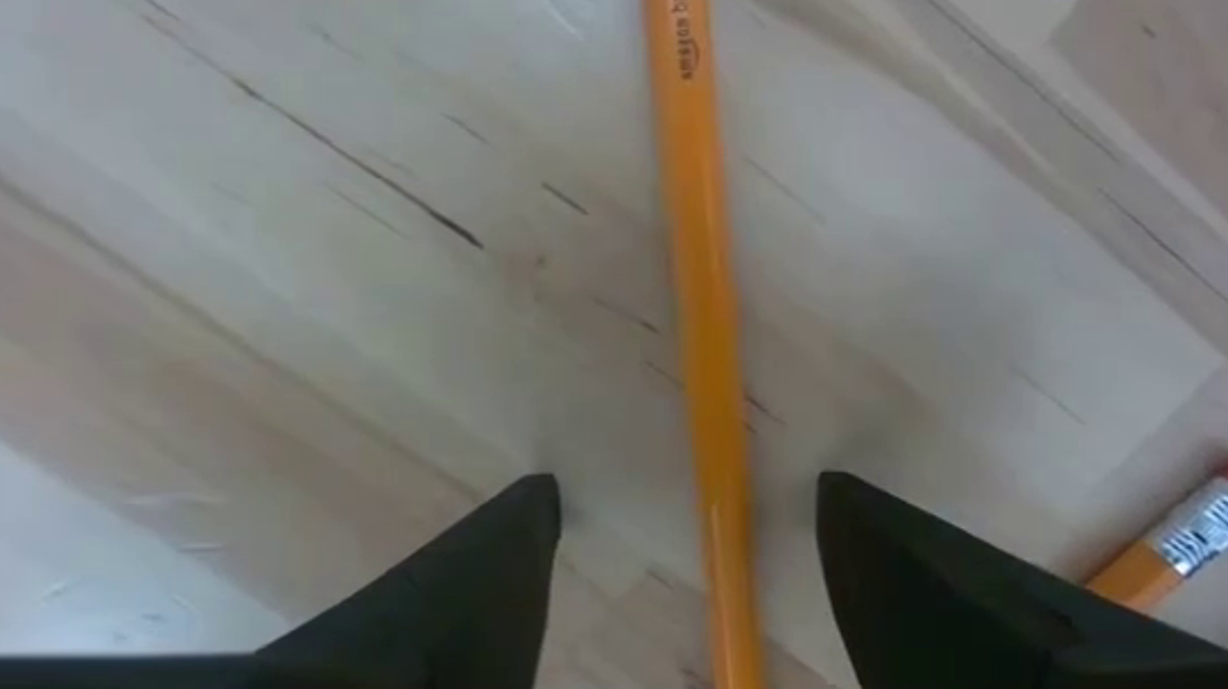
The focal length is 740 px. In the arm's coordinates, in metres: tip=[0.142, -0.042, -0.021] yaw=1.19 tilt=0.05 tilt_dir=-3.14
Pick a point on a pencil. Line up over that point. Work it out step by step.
Pencil: at (695, 321)
Going straight down, the gripper lands at: (687, 492)
Gap right in the image ≈ 0.000 m
Gap up in the image ≈ 0.027 m
Image right, in the arm's axes = (cos(yaw), sin(yaw)) = (cos(1.19), sin(1.19)) = (0.372, 0.928)
Image up, in the arm's axes = (-sin(yaw), cos(yaw)) = (-0.928, 0.372)
Move = gap right × image right + gap up × image up = 0.000 × (0.372, 0.928) + 0.027 × (-0.928, 0.372) = (-0.025, 0.010) m
Target = tip + move = (0.142, -0.042) + (-0.025, 0.010) = (0.117, -0.032) m
Length of the move = √((-0.025)² + 0.010²) = 0.027 m
Lined up before moving (within 0.02 m)? 0.027 ≥ 0.02, so no
